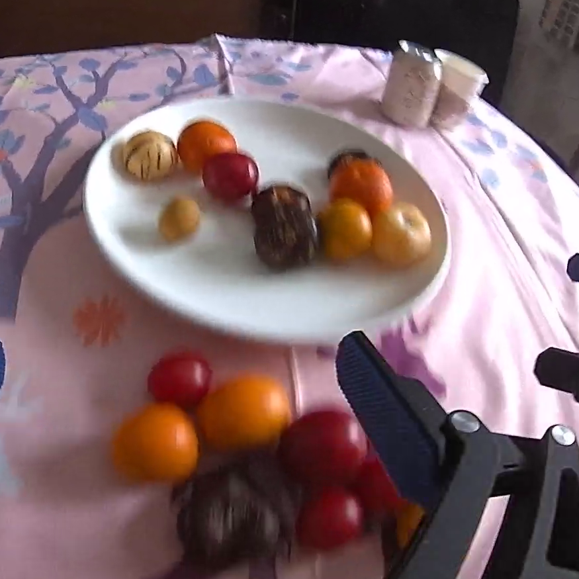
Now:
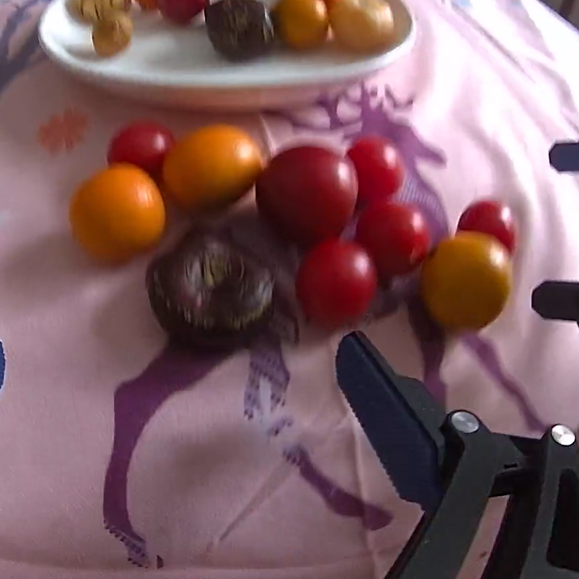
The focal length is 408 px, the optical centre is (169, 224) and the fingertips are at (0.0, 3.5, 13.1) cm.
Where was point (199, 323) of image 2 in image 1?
[217, 554]
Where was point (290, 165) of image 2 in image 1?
[313, 428]
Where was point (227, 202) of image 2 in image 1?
[251, 444]
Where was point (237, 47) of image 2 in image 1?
[281, 262]
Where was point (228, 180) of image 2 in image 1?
[257, 432]
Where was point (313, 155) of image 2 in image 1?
[334, 421]
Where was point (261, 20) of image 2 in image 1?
[308, 233]
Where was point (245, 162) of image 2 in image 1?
[274, 414]
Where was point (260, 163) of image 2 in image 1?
[287, 416]
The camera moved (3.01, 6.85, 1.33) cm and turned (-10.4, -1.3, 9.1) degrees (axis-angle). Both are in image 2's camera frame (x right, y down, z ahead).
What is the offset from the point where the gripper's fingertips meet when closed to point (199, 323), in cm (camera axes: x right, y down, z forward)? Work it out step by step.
Same point in image 1: (217, 554)
Lens distortion: too large to triangulate
Depth by eye ≈ 12.4 cm
Right of the camera = (x - centre x) × depth / focal length = (199 - 169) × 12.4 / 408 = 0.9 cm
Down from the camera = (y - centre y) × depth / focal length = (323 - 224) × 12.4 / 408 = 3.0 cm
Offset = (right, down, depth) - fingertips = (0.9, 3.0, 12.4) - (0.0, 3.5, 13.1) = (0.9, -0.5, -0.7) cm
Between the fingers? yes
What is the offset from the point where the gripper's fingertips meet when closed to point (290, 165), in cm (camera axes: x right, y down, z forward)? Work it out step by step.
Same point in image 1: (313, 428)
Lens distortion: too large to triangulate
Depth by eye ≈ 14.1 cm
Right of the camera = (x - centre x) × depth / focal length = (290 - 169) × 14.1 / 408 = 4.2 cm
Down from the camera = (y - centre y) × depth / focal length = (165 - 224) × 14.1 / 408 = -2.0 cm
Offset = (right, down, depth) - fingertips = (4.2, -2.0, 14.1) - (0.0, 3.5, 13.1) = (4.2, -5.5, 1.0) cm
Between the fingers? no
